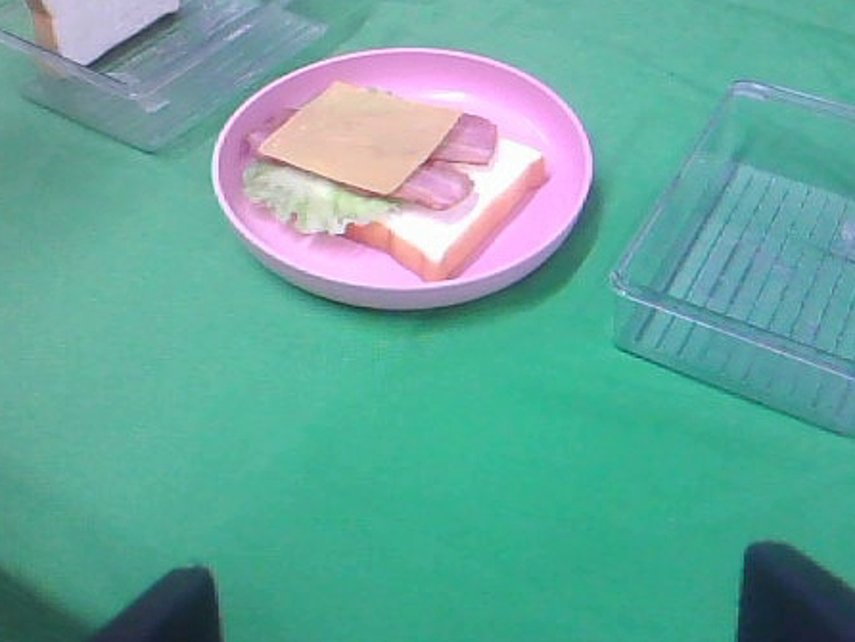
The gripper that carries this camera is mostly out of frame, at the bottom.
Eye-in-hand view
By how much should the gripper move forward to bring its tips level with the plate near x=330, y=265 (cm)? Along the tool axis, the plate sits beyond the tool tip by 38 cm.
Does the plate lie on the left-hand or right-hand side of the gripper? From the hand's current position, the plate is to the left.
